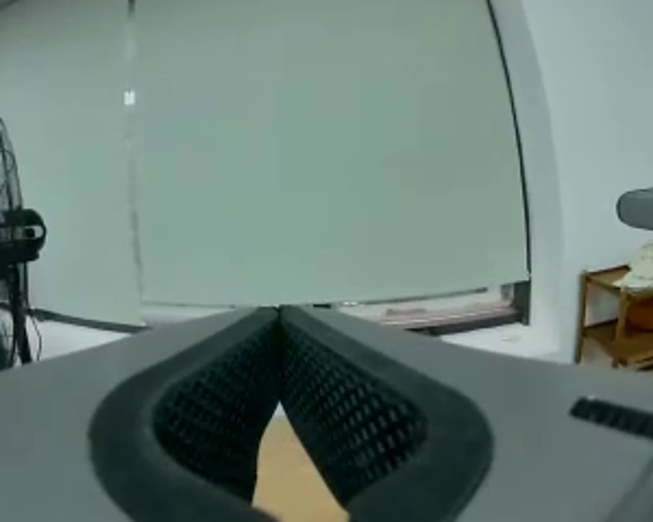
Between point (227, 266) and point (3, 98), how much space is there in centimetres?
204.9

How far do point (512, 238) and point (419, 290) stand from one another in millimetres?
495

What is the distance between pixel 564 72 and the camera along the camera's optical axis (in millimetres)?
1114

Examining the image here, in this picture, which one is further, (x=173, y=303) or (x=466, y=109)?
(x=173, y=303)

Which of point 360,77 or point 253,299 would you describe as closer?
point 360,77

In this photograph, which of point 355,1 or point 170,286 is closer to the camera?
point 355,1

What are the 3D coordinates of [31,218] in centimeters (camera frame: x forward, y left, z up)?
(76.7, 86.8, 6.2)

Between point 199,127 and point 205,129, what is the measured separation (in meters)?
0.04

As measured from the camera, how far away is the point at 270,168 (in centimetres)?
147.1

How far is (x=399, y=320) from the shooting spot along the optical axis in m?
1.74

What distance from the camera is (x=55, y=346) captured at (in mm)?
1595

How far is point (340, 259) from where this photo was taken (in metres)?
1.54

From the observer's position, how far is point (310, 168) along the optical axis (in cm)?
146.1

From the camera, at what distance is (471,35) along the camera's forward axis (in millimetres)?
1288

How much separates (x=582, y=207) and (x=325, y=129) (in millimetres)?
1162

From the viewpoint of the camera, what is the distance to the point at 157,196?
1.54 m

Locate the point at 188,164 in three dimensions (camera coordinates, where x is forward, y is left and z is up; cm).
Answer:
(149.3, 68.5, 45.4)

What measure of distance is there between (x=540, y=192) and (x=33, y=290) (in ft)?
9.58

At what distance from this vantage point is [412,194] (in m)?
1.47

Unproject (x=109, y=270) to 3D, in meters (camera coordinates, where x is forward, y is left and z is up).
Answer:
(1.668, 1.193, -0.121)

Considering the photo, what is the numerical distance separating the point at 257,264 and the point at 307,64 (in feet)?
3.26
